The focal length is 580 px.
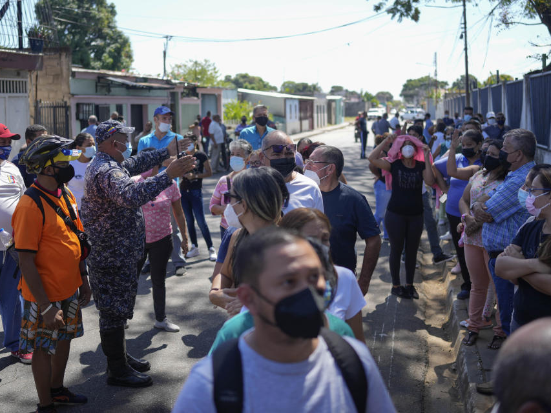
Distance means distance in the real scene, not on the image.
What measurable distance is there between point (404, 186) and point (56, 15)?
4166cm

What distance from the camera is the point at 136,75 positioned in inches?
884

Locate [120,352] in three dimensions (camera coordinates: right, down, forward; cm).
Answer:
(-123, 115, 456)

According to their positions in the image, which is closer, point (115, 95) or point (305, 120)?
point (115, 95)

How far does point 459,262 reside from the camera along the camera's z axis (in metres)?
6.68

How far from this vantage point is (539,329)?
1569 mm

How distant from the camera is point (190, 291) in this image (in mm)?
7042

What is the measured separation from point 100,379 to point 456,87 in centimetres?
5655

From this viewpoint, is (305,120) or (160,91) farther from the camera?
(305,120)

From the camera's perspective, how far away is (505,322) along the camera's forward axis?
483cm

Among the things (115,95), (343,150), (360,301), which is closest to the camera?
(360,301)

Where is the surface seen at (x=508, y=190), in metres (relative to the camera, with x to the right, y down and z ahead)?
(1.89, -0.13, 4.73)

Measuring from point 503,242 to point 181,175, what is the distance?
2.71 metres

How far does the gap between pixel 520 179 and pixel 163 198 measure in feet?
11.6

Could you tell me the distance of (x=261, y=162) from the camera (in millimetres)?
4421

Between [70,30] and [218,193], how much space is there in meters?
39.7

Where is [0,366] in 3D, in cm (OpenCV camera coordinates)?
(-237, 138, 495)

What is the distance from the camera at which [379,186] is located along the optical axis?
8.93m

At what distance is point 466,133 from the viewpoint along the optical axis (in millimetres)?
6479

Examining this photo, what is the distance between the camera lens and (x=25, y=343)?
12.6 feet

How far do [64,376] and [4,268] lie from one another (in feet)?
3.89

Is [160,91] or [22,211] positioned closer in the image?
[22,211]

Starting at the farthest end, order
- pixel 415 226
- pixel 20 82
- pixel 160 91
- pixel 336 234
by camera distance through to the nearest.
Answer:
pixel 160 91, pixel 20 82, pixel 415 226, pixel 336 234
